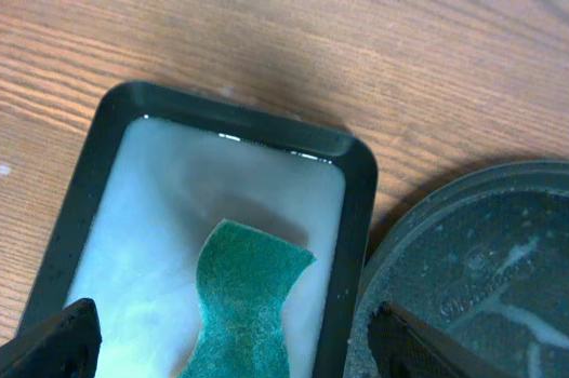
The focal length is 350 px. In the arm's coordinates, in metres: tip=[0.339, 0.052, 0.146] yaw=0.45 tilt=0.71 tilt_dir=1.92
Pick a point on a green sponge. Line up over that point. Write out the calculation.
Green sponge: pixel (251, 265)
Spot straight below the gripper: (217, 299)
Offset right in the picture: about 0.020 m
Offset up in the picture: about 0.021 m
Picture right, in the arm's axes = (cos(yaw), sin(yaw)) = (cos(0.45), sin(0.45)) = (0.900, 0.435)
Picture up, in the arm's axes = (-sin(yaw), cos(yaw)) = (-0.435, 0.900)
Move = offset right * picture right + offset up * picture up = 0.020 * (0.900, 0.435) + 0.021 * (-0.435, 0.900) = (0.009, 0.028) m
Goal = tip + move = (0.339, 0.052) + (0.009, 0.028) = (0.348, 0.080) m
Length of the move = sqrt(0.009^2 + 0.028^2) = 0.029 m
Lined up before the move (within 0.02 m)? 0.029 >= 0.02, so no
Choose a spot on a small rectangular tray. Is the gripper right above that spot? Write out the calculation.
Small rectangular tray: pixel (139, 98)
Spot straight below the gripper: (217, 299)
Offset right in the picture: about -0.057 m
Offset up in the picture: about 0.134 m
Picture right, in the arm's axes = (cos(yaw), sin(yaw)) = (cos(0.45), sin(0.45)) = (0.900, 0.435)
Picture up, in the arm's axes = (-sin(yaw), cos(yaw)) = (-0.435, 0.900)
Move = offset right * picture right + offset up * picture up = -0.057 * (0.900, 0.435) + 0.134 * (-0.435, 0.900) = (-0.110, 0.096) m
Goal = tip + move = (0.339, 0.052) + (-0.110, 0.096) = (0.229, 0.148) m
Length of the move = sqrt((-0.110)^2 + 0.096^2) = 0.146 m
Lined up (within 0.02 m)? 0.146 >= 0.02, so no
